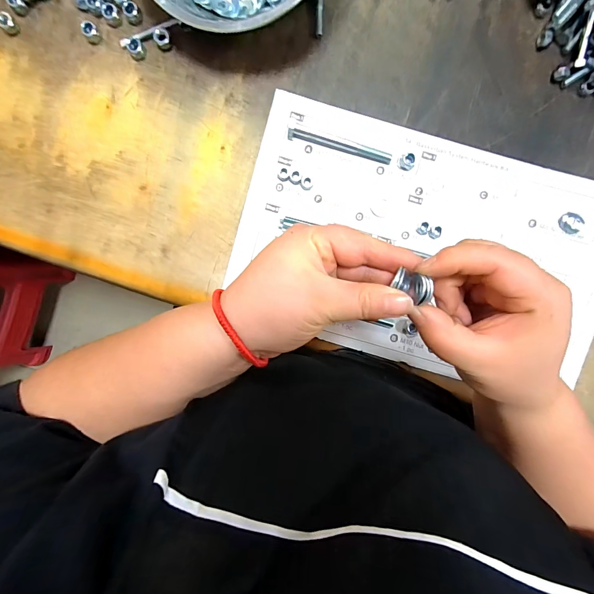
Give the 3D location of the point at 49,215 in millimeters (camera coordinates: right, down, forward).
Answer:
(-269, -89, 339)

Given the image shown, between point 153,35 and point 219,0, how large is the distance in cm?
7.4

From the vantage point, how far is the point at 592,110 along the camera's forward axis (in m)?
0.33

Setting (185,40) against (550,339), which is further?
(185,40)

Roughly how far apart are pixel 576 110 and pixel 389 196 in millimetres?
219

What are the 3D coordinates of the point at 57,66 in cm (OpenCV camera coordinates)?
(-25.0, -24.1, 32.6)

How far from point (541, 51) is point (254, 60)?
29.9cm

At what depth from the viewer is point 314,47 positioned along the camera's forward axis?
325mm

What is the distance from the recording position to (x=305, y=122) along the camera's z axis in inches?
12.72

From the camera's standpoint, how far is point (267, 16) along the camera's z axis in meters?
0.27

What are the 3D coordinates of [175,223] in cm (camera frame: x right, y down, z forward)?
(-13.2, -8.0, 34.1)

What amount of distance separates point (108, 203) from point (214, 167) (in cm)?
12.3

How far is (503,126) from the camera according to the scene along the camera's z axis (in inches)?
13.16

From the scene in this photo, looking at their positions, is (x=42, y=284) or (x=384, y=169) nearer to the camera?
(x=384, y=169)

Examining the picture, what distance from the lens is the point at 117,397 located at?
215 mm

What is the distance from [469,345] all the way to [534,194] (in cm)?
25.3

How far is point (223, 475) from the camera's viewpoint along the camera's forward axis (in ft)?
0.54

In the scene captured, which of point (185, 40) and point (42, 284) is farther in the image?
point (42, 284)

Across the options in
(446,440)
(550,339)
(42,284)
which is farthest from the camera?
(42,284)

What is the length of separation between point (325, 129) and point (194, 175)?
147mm

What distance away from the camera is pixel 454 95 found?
32.7cm

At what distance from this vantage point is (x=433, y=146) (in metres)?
0.33

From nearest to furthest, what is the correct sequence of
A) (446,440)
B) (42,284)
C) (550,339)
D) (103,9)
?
(550,339) → (446,440) → (103,9) → (42,284)
